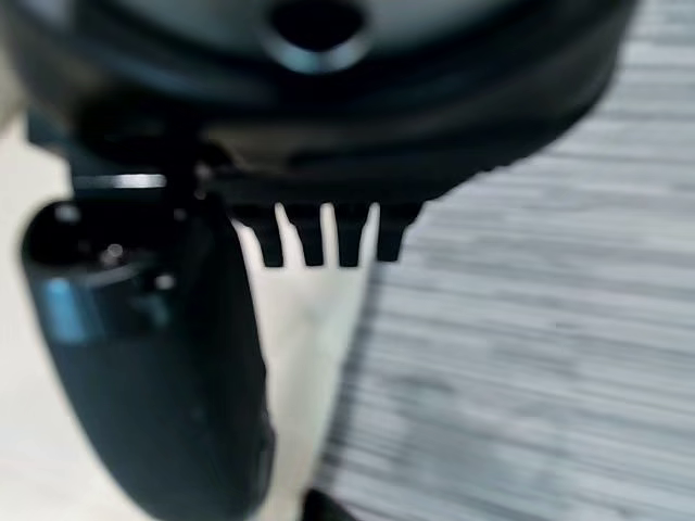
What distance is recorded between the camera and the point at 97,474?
23.6 cm

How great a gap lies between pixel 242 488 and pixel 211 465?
22 millimetres

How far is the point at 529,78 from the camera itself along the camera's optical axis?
5.0 cm

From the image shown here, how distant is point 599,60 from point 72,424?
14.07 inches

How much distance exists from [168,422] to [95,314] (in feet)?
0.087

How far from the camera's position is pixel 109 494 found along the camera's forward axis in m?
0.230

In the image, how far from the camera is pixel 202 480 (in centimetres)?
8.0

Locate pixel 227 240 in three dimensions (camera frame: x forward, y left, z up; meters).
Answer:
(0.067, 0.025, 0.006)

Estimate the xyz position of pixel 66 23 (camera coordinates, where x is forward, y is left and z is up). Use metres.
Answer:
(0.039, 0.034, 0.030)

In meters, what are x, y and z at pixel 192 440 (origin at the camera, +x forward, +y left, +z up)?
(0.068, 0.032, -0.035)

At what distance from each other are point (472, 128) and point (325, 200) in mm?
33

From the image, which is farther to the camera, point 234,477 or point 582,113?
point 234,477

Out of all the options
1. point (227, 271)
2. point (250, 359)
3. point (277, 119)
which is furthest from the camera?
point (250, 359)

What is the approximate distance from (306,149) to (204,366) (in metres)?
0.042

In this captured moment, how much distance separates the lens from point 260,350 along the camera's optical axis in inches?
3.79

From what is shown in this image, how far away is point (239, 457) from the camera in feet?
0.282

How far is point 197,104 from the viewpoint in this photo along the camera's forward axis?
0.132 feet

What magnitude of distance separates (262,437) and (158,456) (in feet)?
0.114

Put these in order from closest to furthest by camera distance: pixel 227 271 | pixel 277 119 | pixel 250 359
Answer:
1. pixel 277 119
2. pixel 227 271
3. pixel 250 359

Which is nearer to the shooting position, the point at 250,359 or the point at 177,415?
the point at 177,415

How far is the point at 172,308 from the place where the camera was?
0.050 meters

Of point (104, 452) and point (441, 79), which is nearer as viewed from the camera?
point (441, 79)

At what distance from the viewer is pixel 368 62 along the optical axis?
0.043 meters
